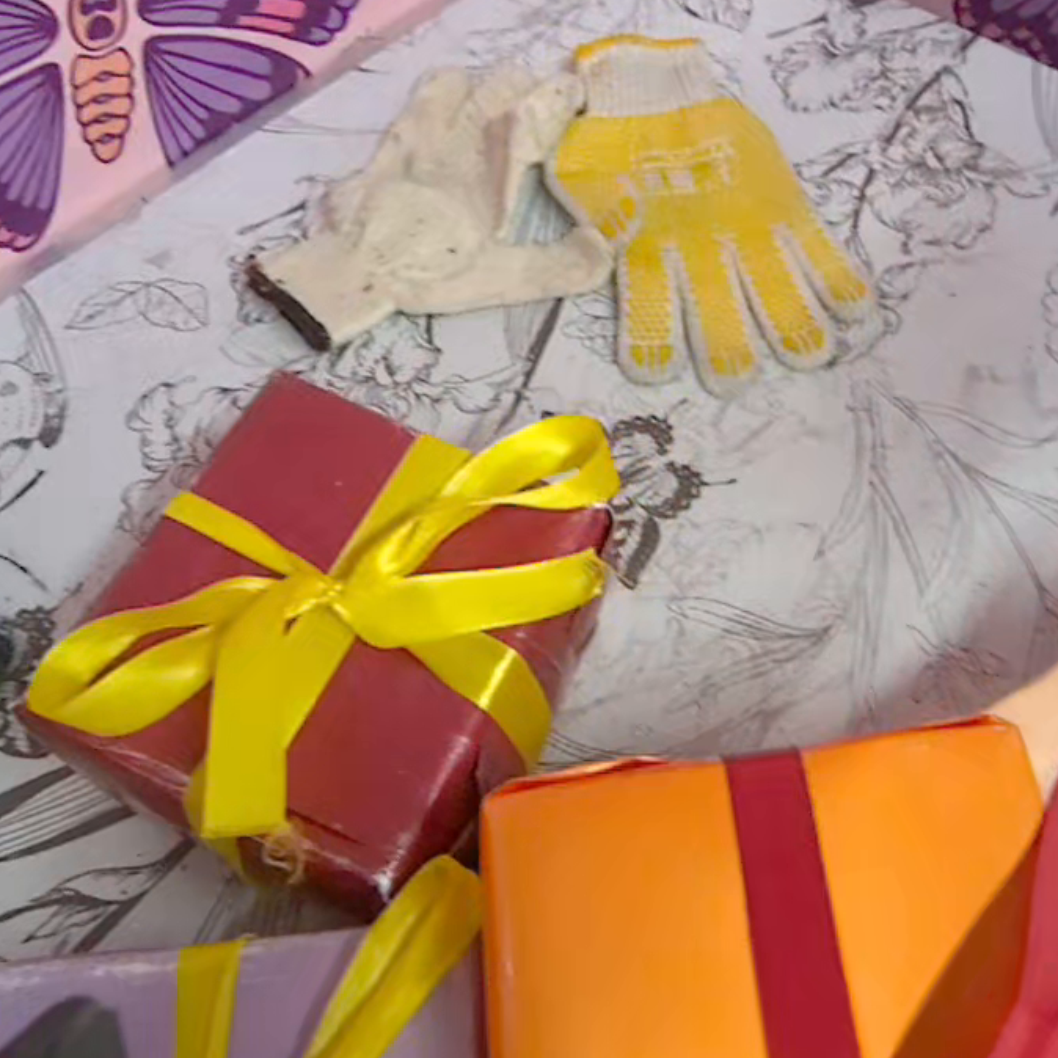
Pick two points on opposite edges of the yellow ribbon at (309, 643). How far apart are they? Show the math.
True size ≈ 17.1 cm
Opposite edges: (32, 710), (604, 573)
Size in pixels = √((604 - 32)² + (710 - 573)²) = 588 px
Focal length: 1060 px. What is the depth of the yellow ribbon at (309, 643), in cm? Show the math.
Depth = focal length × true size / size in pixels = 1060 × 17.1 / 588 = 30.8 cm
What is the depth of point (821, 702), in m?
0.396
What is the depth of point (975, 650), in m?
0.408
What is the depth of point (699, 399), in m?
0.474
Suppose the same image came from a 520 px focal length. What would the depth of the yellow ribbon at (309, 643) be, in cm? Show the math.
Depth = focal length × true size / size in pixels = 520 × 17.1 / 588 = 15.1 cm
